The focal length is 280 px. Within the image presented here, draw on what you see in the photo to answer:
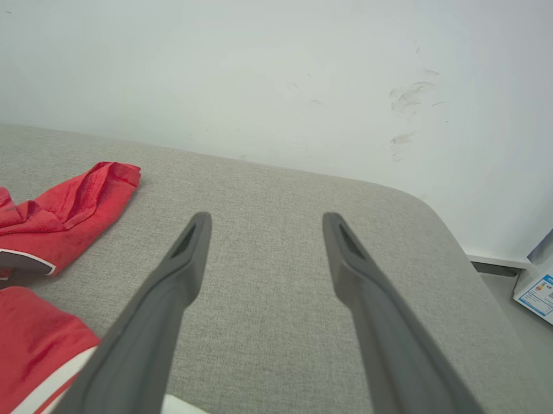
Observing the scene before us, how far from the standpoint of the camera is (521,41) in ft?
1.699

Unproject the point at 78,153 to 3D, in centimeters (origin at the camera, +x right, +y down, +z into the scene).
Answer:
(-29.9, -8.1, 40.5)

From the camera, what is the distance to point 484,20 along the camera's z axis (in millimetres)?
503

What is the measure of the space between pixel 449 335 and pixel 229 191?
297mm

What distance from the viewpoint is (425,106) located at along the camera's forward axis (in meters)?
0.596

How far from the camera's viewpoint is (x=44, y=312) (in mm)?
181

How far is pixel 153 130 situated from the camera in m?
0.650

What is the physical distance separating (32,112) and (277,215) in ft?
2.273

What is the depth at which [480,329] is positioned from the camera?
293 millimetres

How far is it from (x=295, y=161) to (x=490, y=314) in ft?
1.555

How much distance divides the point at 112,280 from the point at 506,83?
757mm

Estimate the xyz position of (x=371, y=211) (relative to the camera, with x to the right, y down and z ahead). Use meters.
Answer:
(0.140, 0.006, 0.418)

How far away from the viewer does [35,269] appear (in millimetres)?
219

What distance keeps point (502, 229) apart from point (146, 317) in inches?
37.98

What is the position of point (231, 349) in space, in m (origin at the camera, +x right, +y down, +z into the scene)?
(-0.036, 0.115, 0.225)

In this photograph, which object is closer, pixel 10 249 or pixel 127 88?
pixel 10 249

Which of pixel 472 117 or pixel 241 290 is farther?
pixel 472 117

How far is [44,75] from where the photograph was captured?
1.914ft

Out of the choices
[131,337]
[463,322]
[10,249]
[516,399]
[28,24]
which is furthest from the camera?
[28,24]

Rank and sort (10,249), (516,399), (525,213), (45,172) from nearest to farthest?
1. (10,249)
2. (516,399)
3. (45,172)
4. (525,213)

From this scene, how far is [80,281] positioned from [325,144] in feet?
1.797

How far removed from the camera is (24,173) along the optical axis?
1.108 ft

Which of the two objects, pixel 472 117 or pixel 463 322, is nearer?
pixel 463 322
